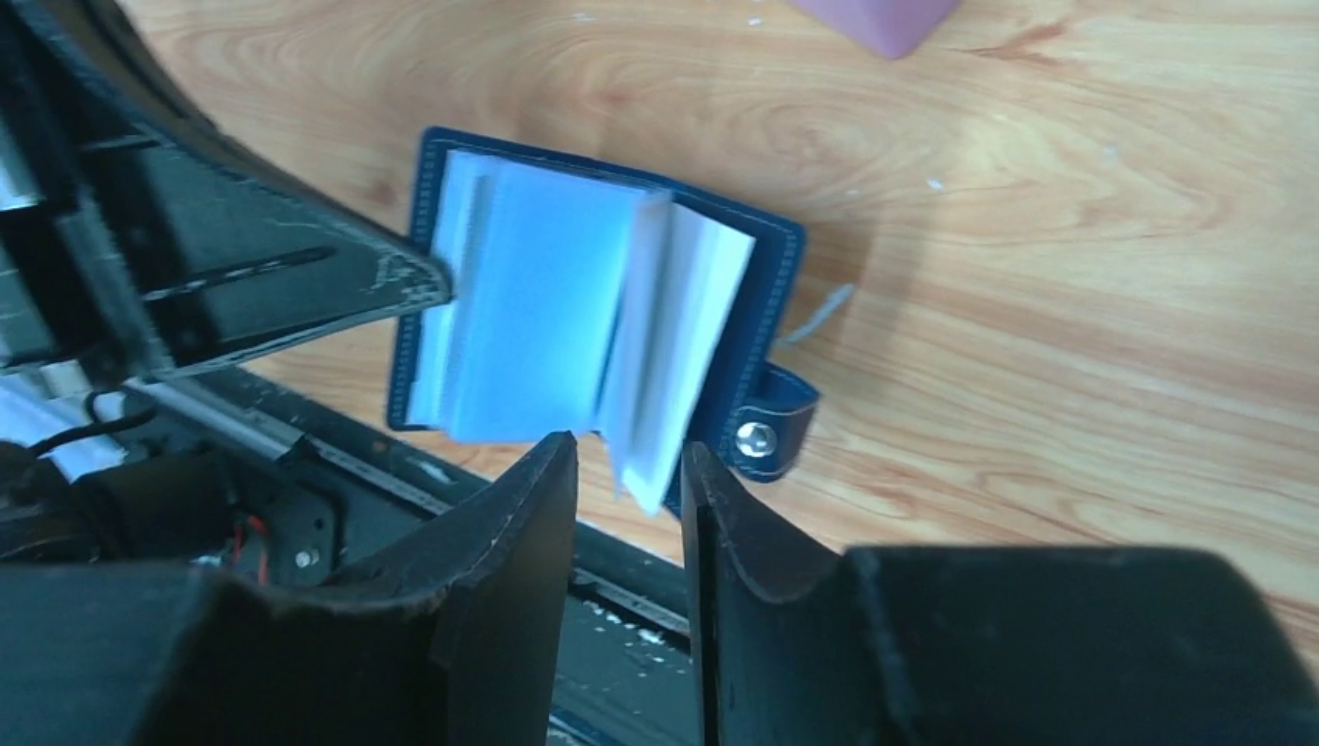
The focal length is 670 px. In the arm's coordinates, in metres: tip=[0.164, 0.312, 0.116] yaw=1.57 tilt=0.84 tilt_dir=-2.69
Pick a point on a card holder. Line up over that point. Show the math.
Card holder: at (753, 412)
Going straight down, the gripper lands at: (719, 404)
Gap right in the picture ~ 0.011 m
Gap up in the picture ~ -0.001 m
Picture right, in the arm's axes = (cos(yaw), sin(yaw)) = (cos(1.57), sin(1.57)) = (0.001, 1.000)
Picture up, in the arm's axes = (-sin(yaw), cos(yaw)) = (-1.000, 0.001)
Move = gap right * picture right + gap up * picture up = 0.011 * (0.001, 1.000) + (-0.001) * (-1.000, 0.001) = (0.001, 0.011) m
Goal = tip + move = (0.164, 0.312) + (0.001, 0.011) = (0.165, 0.323) m
Distance to move = sqrt(0.001**2 + 0.011**2) = 0.011 m
Lined up before the move (within 0.02 m)? 0.011 < 0.02, so yes
